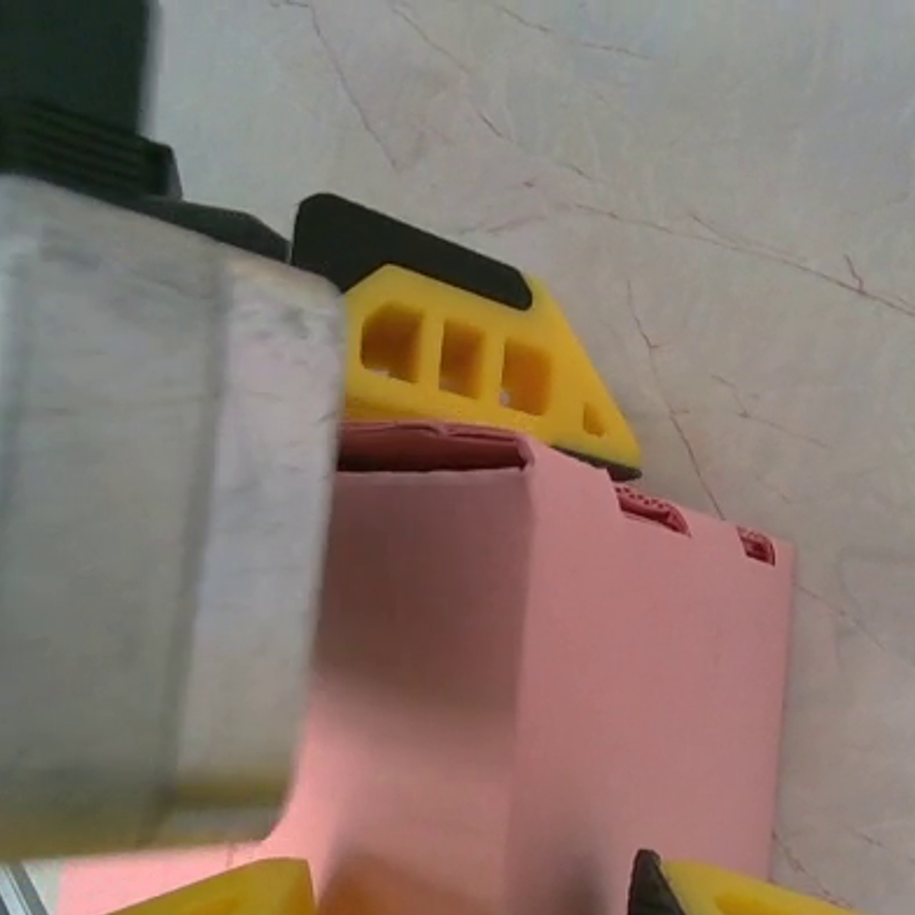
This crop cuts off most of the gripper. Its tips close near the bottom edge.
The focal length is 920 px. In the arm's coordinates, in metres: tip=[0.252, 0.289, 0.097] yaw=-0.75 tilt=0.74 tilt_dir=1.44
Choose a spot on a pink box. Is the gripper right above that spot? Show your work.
Pink box: at (552, 652)
Spot straight below the gripper: (480, 909)
Gap right in the picture ≈ 0.009 m
Gap up in the picture ≈ 0.026 m
Picture right, in the arm's axes = (cos(yaw), sin(yaw)) = (cos(-0.75), sin(-0.75)) = (0.732, -0.682)
Picture up, in the arm's axes = (-sin(yaw), cos(yaw)) = (0.682, 0.732)
Move = gap right × picture right + gap up × picture up = 0.009 × (0.732, -0.682) + 0.026 × (0.682, 0.732) = (0.024, 0.013) m
New position = tip + move = (0.252, 0.289) + (0.024, 0.013) = (0.276, 0.302) m
Length of the move = √(0.024² + 0.013²) = 0.027 m
Lined up (within 0.02 m)? 0.027 ≥ 0.02, so no
